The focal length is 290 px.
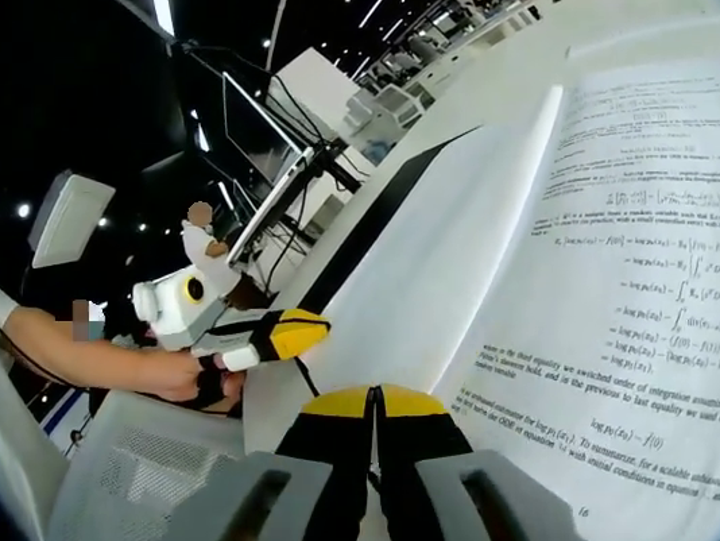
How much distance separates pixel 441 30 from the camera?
3732 millimetres

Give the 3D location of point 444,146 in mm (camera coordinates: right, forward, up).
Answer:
(109, 334, 161)

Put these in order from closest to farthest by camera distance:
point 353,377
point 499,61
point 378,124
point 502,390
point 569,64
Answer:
point 502,390, point 353,377, point 569,64, point 499,61, point 378,124

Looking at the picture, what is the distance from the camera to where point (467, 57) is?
182.2 cm

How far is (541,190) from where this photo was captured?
0.121 metres

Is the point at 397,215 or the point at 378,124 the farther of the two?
the point at 378,124

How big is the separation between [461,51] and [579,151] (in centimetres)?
260.5

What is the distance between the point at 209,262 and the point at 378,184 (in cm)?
204.2

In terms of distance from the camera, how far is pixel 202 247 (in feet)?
6.721

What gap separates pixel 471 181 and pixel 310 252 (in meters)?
0.410

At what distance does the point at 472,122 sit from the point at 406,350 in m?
0.316

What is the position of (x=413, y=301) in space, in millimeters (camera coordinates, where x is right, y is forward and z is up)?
(31, 163, -18)

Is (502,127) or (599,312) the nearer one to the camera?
(599,312)

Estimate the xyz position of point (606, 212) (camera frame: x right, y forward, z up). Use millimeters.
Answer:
(96, 79, 22)

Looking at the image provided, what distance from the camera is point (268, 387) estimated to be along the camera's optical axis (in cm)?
28.2

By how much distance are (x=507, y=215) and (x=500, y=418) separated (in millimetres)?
104

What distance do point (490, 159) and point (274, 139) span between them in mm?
456

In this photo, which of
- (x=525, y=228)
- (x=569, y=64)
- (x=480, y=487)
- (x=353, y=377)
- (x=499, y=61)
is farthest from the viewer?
(x=499, y=61)

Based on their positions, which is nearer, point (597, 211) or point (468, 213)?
point (597, 211)

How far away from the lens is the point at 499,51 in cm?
52.5

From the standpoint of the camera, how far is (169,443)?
20.6cm

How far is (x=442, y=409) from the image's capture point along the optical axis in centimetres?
8.7

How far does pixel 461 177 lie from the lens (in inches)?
8.75
